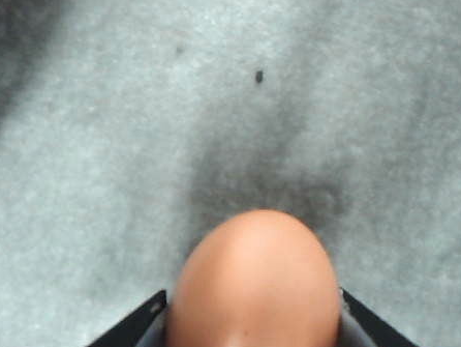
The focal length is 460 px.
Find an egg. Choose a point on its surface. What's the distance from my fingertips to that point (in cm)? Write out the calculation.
Where the fingertips would meet: at (250, 302), depth: about 13.4 cm
Egg: at (253, 321), depth: about 9.6 cm
Ahead = object depth - fingertip depth = 9.6 - 13.4 = -3.8 cm
Right of the fingertips: about 0.1 cm
Down from the fingertips: about -0.3 cm
Distance = sqrt(ahead^2 + right^2 + down^2) = sqrt((-3.8)^2 + 0.1^2 + (-0.3)^2) = 3.8 cm
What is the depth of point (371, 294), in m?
0.143
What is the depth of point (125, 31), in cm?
13.9
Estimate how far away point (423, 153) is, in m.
0.139
